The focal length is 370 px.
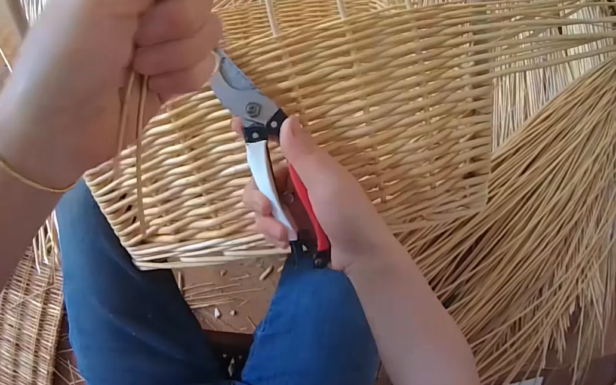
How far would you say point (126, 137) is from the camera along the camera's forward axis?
0.150 metres

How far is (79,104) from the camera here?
0.373 feet

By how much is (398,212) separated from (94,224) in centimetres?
32.5

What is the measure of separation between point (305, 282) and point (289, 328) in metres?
0.060

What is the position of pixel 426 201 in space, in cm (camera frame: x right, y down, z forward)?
(12.1, 1.1, 36.3)

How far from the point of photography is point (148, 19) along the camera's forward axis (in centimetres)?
12.3

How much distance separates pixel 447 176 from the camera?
0.354 metres

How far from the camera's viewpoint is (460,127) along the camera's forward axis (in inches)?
12.78

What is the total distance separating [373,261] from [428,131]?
129 millimetres

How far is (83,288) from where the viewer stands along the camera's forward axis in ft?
1.180

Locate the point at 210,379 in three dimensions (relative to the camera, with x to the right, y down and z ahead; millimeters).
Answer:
(-114, 246, 424)

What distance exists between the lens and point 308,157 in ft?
0.854

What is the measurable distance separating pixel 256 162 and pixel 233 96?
5.4cm

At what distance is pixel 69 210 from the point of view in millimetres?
365

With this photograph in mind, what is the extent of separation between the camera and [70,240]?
0.365 meters

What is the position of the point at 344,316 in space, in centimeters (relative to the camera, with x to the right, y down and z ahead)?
(4.6, 14.5, 41.8)
